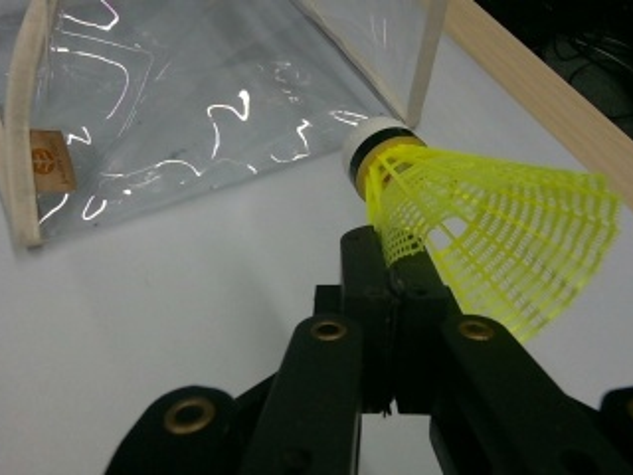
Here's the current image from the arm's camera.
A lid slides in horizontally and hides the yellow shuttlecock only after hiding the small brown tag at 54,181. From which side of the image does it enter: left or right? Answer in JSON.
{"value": "left"}
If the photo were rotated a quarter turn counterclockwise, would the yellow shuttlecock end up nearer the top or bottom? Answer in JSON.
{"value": "top"}
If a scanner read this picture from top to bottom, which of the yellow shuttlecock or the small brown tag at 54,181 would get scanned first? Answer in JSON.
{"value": "the small brown tag"}
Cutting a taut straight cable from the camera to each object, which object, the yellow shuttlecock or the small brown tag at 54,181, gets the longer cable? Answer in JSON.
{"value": "the small brown tag"}
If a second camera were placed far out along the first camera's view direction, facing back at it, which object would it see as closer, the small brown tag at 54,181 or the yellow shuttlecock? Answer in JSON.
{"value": "the small brown tag"}
